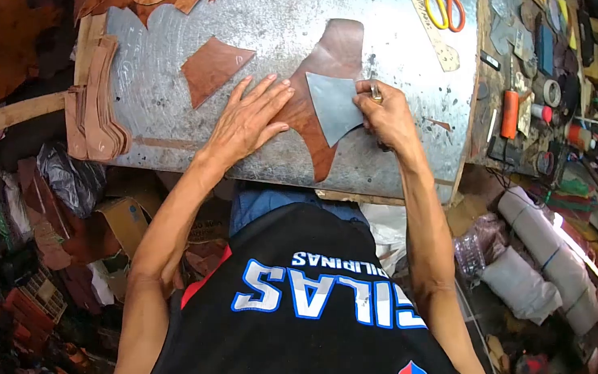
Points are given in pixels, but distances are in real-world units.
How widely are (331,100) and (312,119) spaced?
0.047 metres

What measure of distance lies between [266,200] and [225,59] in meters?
0.301

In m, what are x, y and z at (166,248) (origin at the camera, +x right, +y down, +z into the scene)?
(-0.188, 0.087, 0.309)

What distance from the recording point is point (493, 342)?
928 millimetres

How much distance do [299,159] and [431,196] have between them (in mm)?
230

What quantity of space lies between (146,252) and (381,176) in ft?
1.371

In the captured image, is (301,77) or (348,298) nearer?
(348,298)

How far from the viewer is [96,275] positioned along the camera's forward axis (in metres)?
1.085

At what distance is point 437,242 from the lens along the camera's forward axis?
0.329 m

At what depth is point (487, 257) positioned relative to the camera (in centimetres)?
132.3

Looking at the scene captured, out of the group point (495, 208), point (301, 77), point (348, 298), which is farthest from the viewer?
point (495, 208)

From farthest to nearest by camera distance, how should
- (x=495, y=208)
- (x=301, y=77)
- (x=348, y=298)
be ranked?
1. (x=495, y=208)
2. (x=301, y=77)
3. (x=348, y=298)

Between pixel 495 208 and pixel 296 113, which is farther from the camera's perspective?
pixel 495 208

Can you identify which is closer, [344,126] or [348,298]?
[348,298]

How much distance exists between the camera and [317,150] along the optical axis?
429 millimetres

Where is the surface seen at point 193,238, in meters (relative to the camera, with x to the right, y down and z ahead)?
(-0.533, 0.261, 1.164)

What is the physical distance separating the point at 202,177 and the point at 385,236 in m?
0.780

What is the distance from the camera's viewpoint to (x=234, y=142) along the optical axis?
13.67 inches

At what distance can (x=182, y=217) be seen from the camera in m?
0.327

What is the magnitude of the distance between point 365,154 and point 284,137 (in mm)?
148

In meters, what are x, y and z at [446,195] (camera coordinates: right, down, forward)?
(0.315, 0.019, 0.464)

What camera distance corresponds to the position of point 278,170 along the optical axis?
437mm

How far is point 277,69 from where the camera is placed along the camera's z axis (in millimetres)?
372
